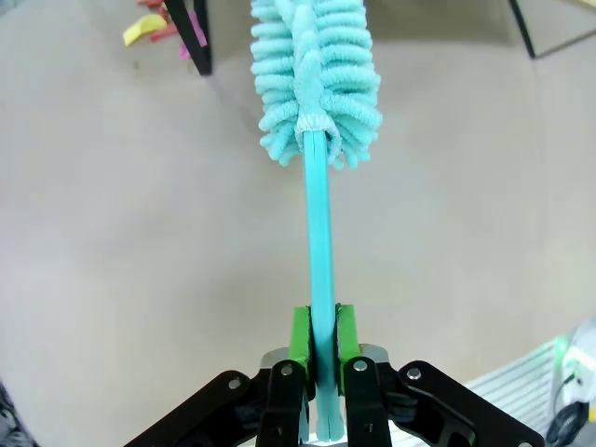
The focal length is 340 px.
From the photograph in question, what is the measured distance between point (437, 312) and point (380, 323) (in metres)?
0.067

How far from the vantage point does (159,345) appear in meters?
0.315

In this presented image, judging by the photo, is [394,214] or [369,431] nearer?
[369,431]

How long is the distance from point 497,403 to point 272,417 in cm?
66.9

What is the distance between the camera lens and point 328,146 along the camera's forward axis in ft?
0.496

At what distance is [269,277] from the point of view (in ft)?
1.050

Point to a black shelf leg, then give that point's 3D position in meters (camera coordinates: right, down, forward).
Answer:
(189, 39), at (-0.082, -0.139, 0.211)

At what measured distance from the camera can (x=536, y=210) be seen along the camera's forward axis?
1.140ft

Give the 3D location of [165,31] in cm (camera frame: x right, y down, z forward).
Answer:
(-13.8, -20.1, 28.3)

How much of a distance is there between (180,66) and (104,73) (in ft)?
0.278

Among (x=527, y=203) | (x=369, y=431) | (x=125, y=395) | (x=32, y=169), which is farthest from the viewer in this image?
(x=527, y=203)

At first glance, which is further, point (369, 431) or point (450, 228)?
point (450, 228)

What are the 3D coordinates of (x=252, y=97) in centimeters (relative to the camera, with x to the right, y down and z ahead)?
(-4.6, -12.5, 30.2)

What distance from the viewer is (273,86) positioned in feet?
0.482

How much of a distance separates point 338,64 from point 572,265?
0.444 m

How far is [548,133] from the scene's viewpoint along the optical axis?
1.119ft

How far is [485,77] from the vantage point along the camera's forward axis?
326 mm

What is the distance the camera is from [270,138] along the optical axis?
15.8cm
